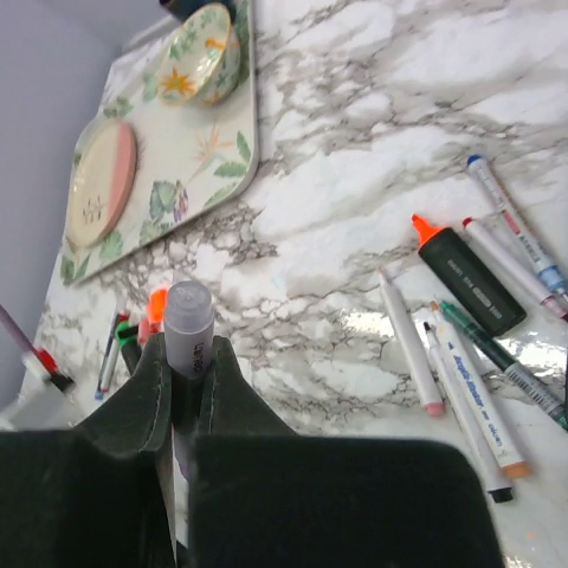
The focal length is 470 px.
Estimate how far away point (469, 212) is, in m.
0.309
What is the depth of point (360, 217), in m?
0.374
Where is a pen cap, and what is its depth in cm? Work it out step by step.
Pixel: (189, 314)
Edges: (165, 329), (213, 329)
Size in the image = 213 − 165 = 48 px
Physical size ≈ 1.1 cm
Depth = focal length × physical size / size in the image = 470 × 1.1 / 48 = 10.8 cm
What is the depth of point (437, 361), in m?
0.292
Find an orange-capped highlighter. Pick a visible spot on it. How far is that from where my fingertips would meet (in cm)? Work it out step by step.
Where the fingertips would meet: pixel (196, 348), depth ≈ 14.9 cm
Orange-capped highlighter: pixel (444, 251), depth ≈ 30.0 cm
Ahead = object depth − fingertip depth = 30.0 − 14.9 = 15.1 cm
Right of the fingertips ≈ 15.5 cm
Down from the fingertips ≈ -4.2 cm
Total distance = √(ahead² + right² + down²) = √(15.1² + 15.5² + (-4.2)²) = 22.0 cm
